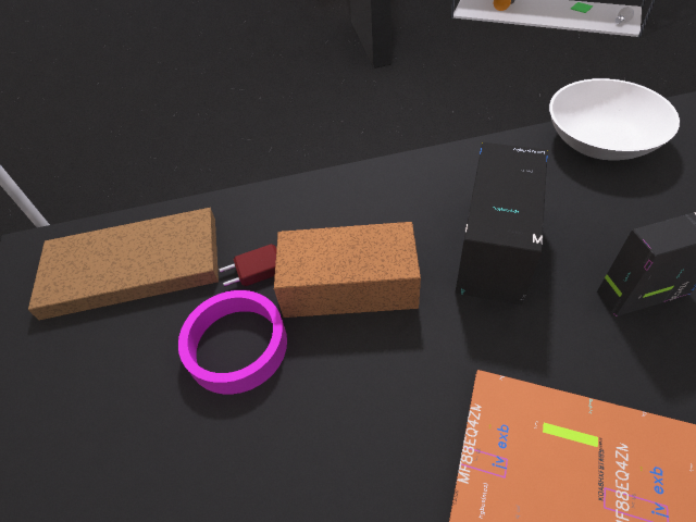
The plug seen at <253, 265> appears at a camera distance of 488 mm.
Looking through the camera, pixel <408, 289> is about 434 mm away.
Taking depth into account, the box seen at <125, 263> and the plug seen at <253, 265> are 132 mm apart.
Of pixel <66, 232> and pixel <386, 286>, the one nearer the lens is pixel <386, 286>.
